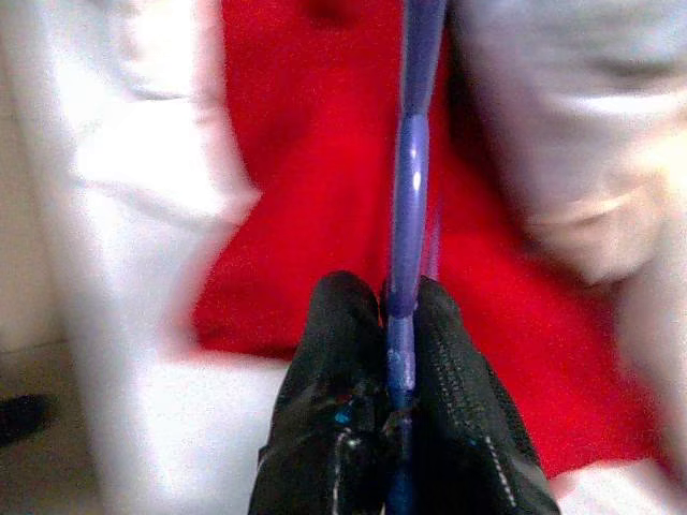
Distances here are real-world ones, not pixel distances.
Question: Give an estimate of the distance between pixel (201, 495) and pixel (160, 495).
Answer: Around 1.3 centimeters, point to point.

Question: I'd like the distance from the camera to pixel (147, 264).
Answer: 17.4 centimeters or so.

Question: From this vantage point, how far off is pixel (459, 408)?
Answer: That's 6.1 centimeters.

